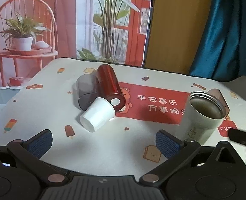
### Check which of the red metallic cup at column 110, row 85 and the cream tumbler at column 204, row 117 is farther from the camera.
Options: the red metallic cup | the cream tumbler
the red metallic cup

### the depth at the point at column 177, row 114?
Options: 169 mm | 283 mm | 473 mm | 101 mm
473 mm

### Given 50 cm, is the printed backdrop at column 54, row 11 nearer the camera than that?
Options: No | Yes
No

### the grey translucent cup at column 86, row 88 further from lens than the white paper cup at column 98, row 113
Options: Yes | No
Yes

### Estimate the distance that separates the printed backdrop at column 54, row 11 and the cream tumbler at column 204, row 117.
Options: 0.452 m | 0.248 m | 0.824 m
0.824 m

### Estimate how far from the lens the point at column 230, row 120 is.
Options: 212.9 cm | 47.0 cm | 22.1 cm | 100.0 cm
47.0 cm

